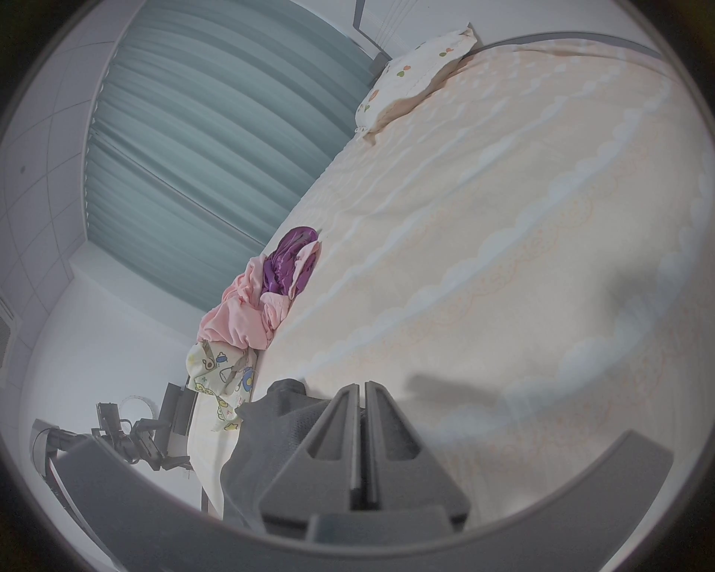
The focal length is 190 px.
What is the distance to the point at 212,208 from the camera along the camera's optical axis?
139.9 cm

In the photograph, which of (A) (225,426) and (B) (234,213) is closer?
(A) (225,426)

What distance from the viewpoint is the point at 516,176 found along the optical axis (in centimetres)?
9.9

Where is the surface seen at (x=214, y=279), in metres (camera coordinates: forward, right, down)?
(1.956, -1.679, -0.091)

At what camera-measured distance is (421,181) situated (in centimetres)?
18.4

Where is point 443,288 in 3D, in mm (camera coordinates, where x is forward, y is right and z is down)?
(113, 53, 1)

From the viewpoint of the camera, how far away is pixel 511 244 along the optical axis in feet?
0.290

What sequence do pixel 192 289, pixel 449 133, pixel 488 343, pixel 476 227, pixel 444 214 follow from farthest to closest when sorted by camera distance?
pixel 192 289 → pixel 449 133 → pixel 444 214 → pixel 476 227 → pixel 488 343

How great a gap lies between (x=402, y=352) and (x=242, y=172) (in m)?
1.733

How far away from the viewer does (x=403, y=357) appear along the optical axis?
0.112 metres

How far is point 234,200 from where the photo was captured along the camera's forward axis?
54.57 inches

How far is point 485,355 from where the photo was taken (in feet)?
0.254

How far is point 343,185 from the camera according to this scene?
0.423 metres

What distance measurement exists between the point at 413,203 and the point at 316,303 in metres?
0.158

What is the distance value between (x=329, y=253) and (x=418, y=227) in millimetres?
155

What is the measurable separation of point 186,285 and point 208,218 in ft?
3.749

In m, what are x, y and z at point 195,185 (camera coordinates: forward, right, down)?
(1.219, -1.371, -0.862)

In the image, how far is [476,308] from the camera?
3.60 inches

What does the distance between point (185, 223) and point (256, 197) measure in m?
0.836

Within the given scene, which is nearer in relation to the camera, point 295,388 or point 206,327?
point 295,388

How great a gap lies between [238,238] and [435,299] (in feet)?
6.505

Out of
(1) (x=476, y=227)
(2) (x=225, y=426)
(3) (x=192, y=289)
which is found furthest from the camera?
(3) (x=192, y=289)
